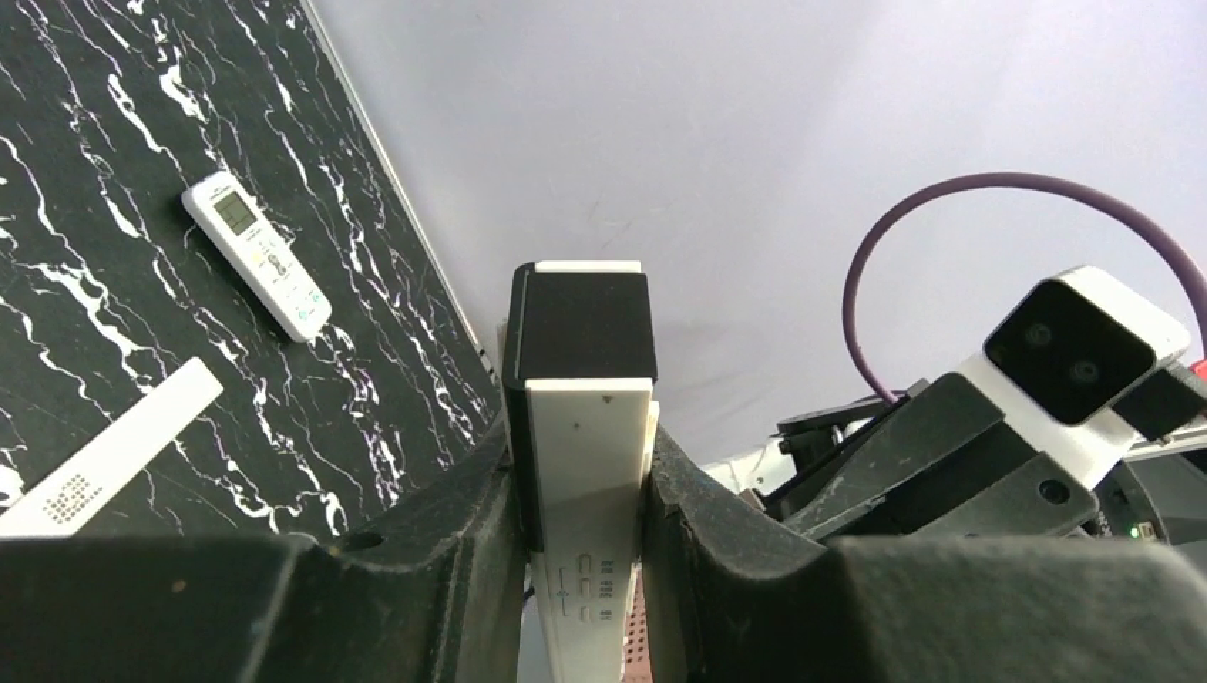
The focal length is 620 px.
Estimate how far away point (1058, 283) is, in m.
0.20
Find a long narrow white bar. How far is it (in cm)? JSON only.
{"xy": [69, 497], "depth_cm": 30.4}
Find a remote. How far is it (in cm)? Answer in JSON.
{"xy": [219, 205], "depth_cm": 42.6}
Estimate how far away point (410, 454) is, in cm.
58.8
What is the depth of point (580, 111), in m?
0.71
